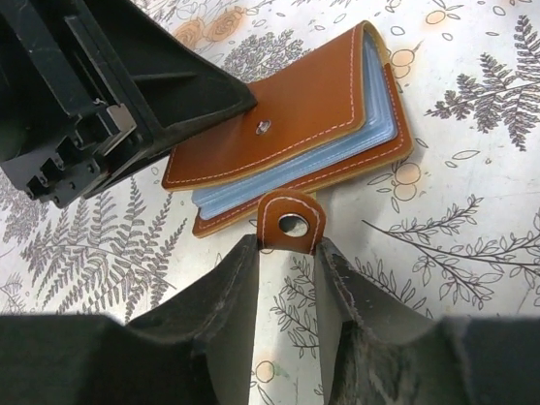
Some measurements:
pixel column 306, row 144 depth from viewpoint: 15.5 centimeters
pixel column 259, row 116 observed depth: 19.2 centimeters
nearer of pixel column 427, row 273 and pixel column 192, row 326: pixel column 192, row 326
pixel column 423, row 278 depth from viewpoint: 14.2 centimeters
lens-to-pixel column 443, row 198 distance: 14.9 centimeters
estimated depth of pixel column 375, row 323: 7.4 centimeters
